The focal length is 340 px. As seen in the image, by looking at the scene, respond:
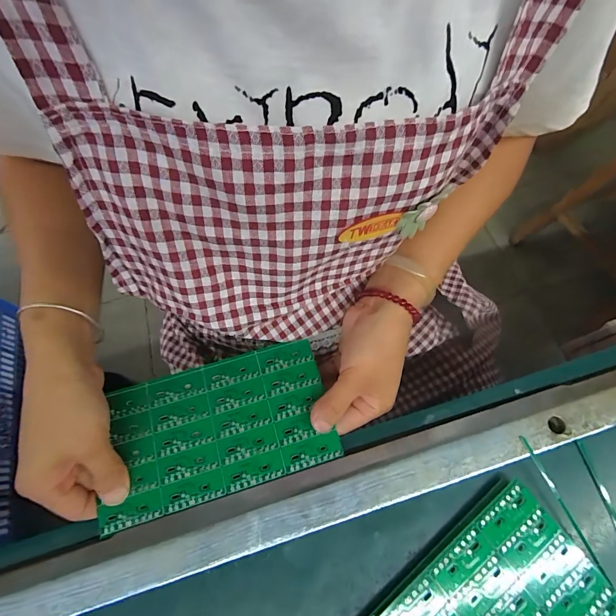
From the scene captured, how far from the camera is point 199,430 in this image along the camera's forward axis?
0.28 meters

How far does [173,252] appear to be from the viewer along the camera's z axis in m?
0.20

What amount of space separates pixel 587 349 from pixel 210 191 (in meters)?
0.45

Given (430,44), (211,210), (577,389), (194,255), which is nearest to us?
(430,44)

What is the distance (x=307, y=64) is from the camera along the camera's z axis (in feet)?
0.51

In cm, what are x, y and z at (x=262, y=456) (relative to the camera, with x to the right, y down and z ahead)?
(-3.7, 11.9, 27.2)

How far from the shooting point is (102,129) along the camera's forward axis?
0.539ft

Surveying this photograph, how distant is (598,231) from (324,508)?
4.611 ft

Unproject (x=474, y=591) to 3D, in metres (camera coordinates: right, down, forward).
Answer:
(0.115, 0.196, 0.235)

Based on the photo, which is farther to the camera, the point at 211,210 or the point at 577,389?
the point at 577,389

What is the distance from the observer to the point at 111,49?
148 millimetres

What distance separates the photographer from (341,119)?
0.551 feet

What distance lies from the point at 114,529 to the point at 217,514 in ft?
0.25

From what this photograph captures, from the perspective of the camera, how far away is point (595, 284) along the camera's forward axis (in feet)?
3.61

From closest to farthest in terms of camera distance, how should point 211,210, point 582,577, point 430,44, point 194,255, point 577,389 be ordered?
point 430,44, point 211,210, point 194,255, point 582,577, point 577,389

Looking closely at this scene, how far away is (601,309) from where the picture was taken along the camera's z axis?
104.6 cm

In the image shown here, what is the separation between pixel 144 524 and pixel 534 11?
1.265 ft

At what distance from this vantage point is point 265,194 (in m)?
0.18

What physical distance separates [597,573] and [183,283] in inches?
13.64

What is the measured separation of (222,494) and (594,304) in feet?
4.18

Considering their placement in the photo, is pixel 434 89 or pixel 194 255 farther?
pixel 194 255

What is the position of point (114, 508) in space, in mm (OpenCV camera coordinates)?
(-146, 151, 256)
